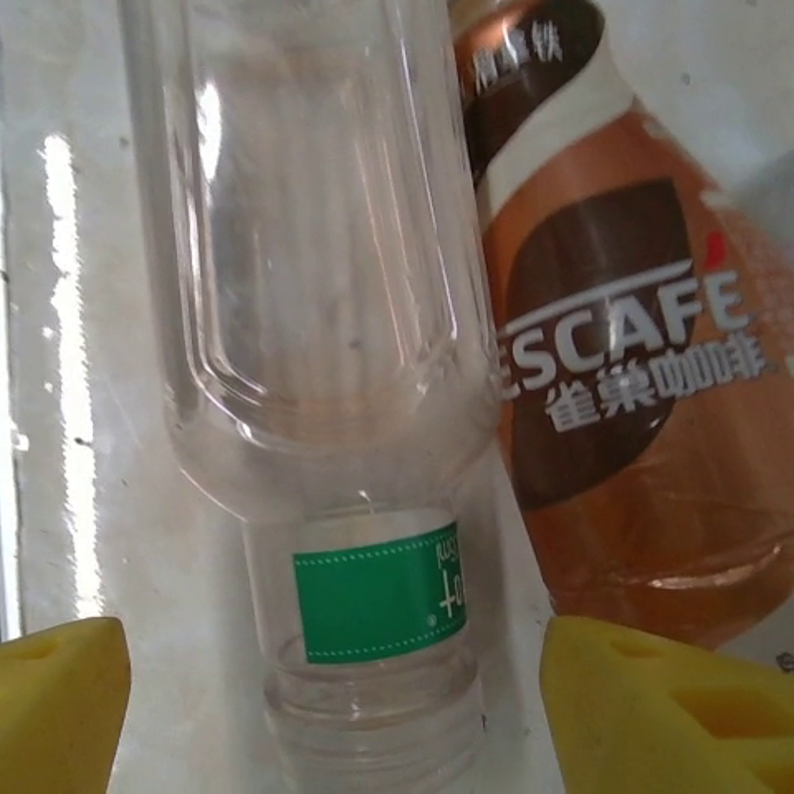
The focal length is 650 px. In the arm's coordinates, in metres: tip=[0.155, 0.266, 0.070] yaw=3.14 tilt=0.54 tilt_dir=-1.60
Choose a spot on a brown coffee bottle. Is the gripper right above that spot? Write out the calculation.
Brown coffee bottle: at (629, 445)
Spot straight below the gripper: (334, 628)
Offset right in the image ≈ 0.049 m
Offset up in the image ≈ 0.029 m
Image right, in the arm's axes = (cos(yaw), sin(yaw)) = (cos(3.14), sin(3.14)) = (-1.000, 0.002)
Image up, in the arm's axes = (-sin(yaw), cos(yaw)) = (-0.002, -1.000)
Move = offset right * image right + offset up * image up = 0.049 * (-1.000, 0.002) + 0.029 * (-0.002, -1.000) = (-0.049, -0.029) m
New position = tip + move = (0.155, 0.266) + (-0.049, -0.029) = (0.106, 0.237) m
Distance to move = sqrt((-0.049)^2 + (-0.029)^2) = 0.057 m
Lined up (within 0.02 m)? 0.057 >= 0.02, so no
